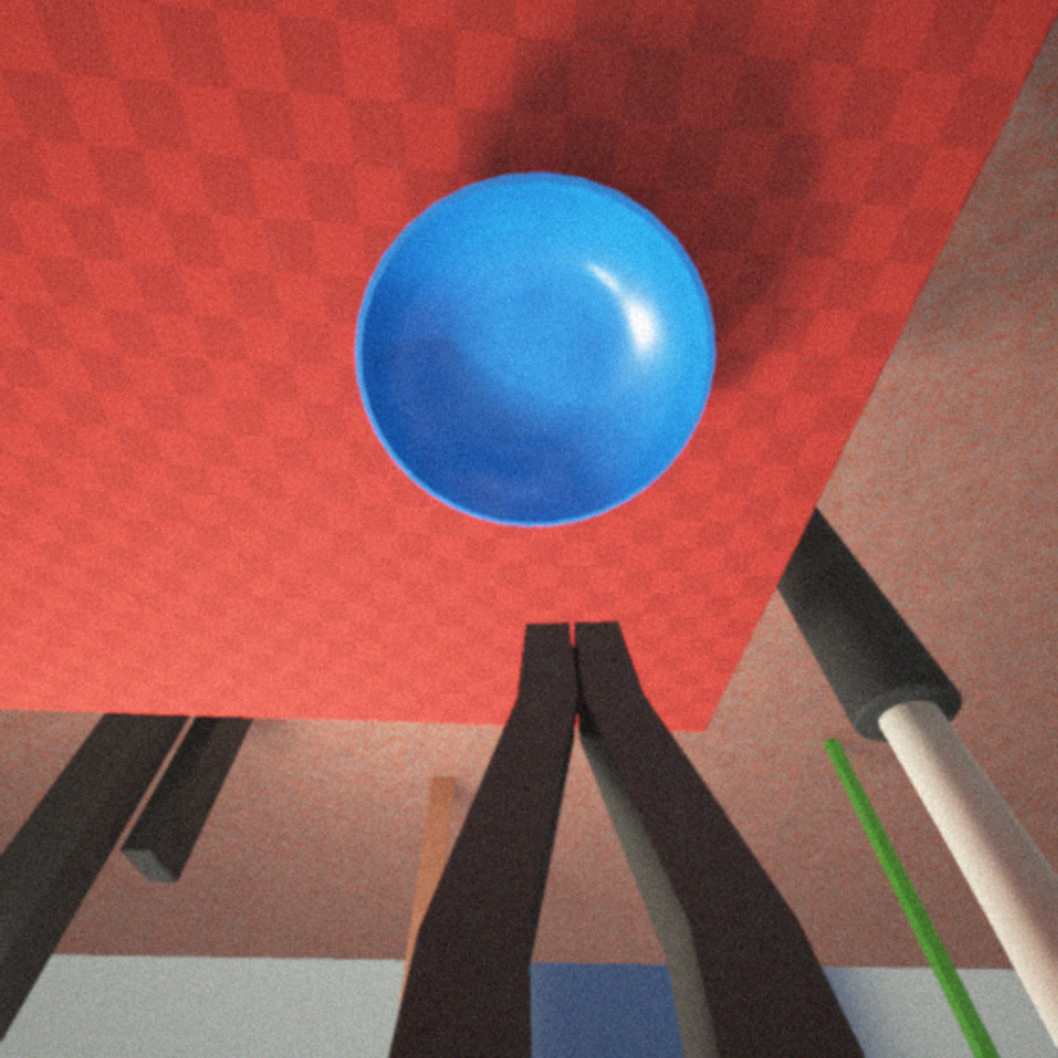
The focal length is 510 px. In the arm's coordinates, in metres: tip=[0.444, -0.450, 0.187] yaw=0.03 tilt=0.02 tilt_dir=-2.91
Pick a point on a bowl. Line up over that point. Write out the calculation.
Bowl: pixel (535, 350)
Spot straight below the gripper: (546, 353)
Offset right in the picture ≈ -0.005 m
Offset up in the picture ≈ 0.002 m
Picture right, in the arm's axes = (cos(yaw), sin(yaw)) = (cos(0.03), sin(0.03)) = (1.000, 0.030)
Picture up, in the arm's axes = (-sin(yaw), cos(yaw)) = (-0.030, 1.000)
Move = offset right × picture right + offset up × picture up = -0.005 × (1.000, 0.030) + 0.002 × (-0.030, 1.000) = (-0.005, 0.002) m
Goal = tip + move = (0.444, -0.450) + (-0.005, 0.002) = (0.439, -0.448) m
Length of the move = √((-0.005)² + 0.002²) = 0.005 m
Lined up already (within 0.02 m)? 0.005 < 0.02, so yes
